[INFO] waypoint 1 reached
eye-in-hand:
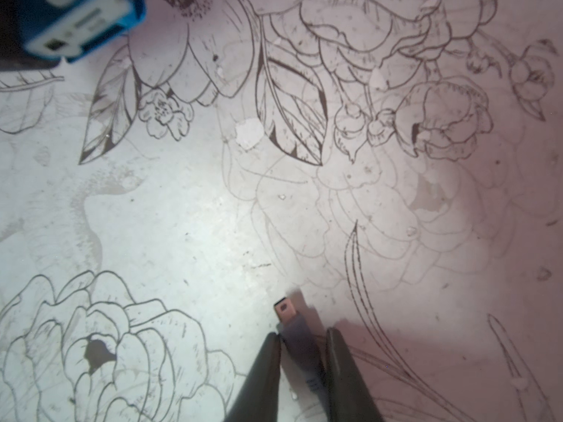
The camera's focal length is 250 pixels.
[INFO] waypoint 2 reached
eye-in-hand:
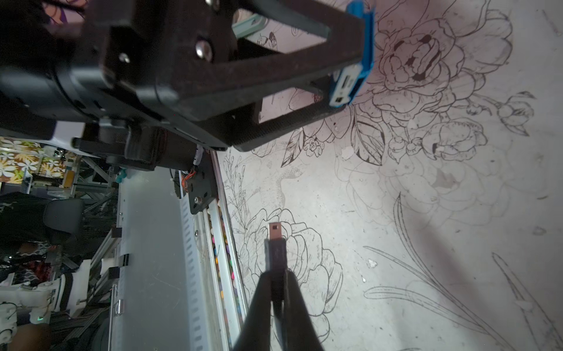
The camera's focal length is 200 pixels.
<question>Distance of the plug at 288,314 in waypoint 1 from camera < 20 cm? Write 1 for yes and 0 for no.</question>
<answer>1</answer>
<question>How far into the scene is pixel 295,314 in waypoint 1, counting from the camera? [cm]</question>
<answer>Pixel 295,314 in waypoint 1 sits about 9.7 cm away.</answer>
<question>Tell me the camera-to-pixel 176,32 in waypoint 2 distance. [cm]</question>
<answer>Pixel 176,32 in waypoint 2 sits about 7.0 cm away.</answer>
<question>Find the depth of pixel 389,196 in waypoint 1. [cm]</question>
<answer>It's 9.0 cm away.</answer>
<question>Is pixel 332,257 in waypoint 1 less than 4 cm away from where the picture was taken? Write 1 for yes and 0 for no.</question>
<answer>0</answer>
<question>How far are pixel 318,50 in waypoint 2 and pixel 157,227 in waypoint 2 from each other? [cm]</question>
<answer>I get 49.1 cm.</answer>
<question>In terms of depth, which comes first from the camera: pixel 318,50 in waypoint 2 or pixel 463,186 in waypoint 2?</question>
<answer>Pretty sure it's pixel 318,50 in waypoint 2.</answer>
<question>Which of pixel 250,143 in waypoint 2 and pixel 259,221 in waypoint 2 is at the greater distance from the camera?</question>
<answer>Pixel 259,221 in waypoint 2 is the farther one.</answer>
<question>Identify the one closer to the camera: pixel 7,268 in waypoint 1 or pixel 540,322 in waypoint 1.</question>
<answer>It looks like pixel 540,322 in waypoint 1 is nearer.</answer>
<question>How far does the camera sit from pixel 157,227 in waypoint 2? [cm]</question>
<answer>About 44.3 cm from the camera.</answer>
